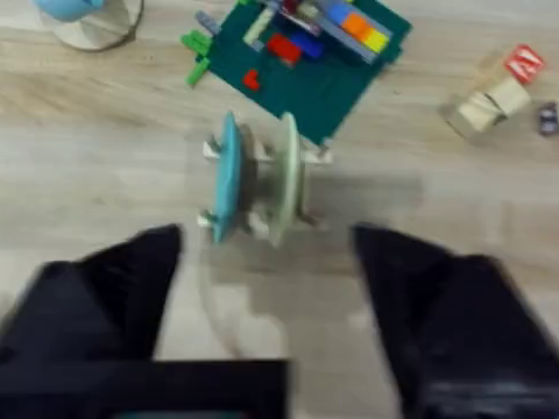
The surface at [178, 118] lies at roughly 42.9 centimeters from the camera.
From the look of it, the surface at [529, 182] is 43.7 centimeters from the camera.
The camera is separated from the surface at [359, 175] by 43.1 centimeters.
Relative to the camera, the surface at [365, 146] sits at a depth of 43.3 centimeters.
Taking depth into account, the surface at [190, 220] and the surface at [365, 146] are 19.1 centimeters apart.
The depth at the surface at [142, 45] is 43.2 centimeters.
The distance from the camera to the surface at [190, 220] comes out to 42.3 centimeters.
